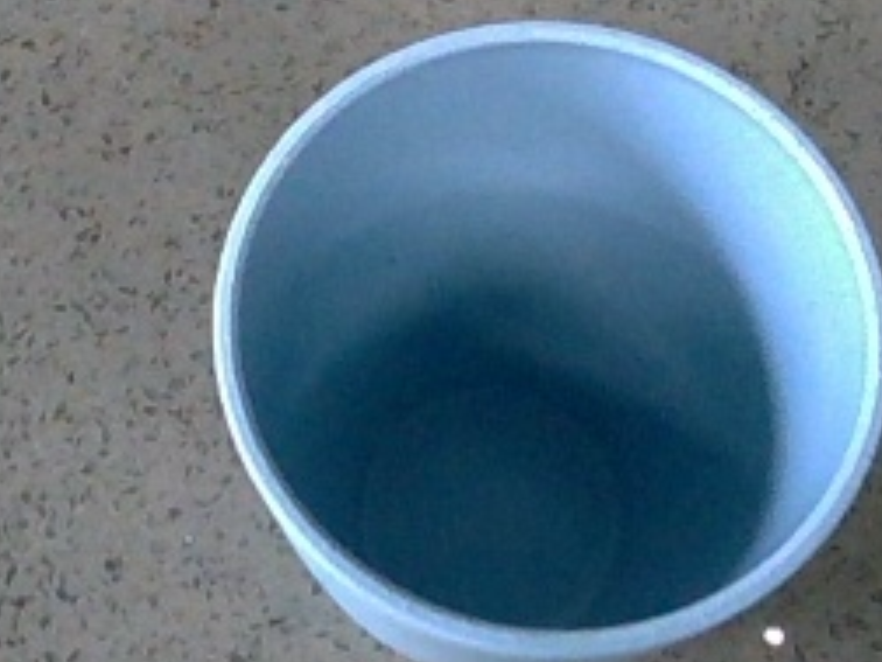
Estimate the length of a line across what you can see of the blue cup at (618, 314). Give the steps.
Actual span ≈ 7.7 cm
Endpoints: (248, 463), (859, 218)
Span in the image = sqrt((859 - 248)^2 + (463 - 218)^2) = 658 px
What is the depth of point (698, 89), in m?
0.174
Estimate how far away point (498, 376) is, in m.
0.261
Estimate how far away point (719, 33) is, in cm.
30.0
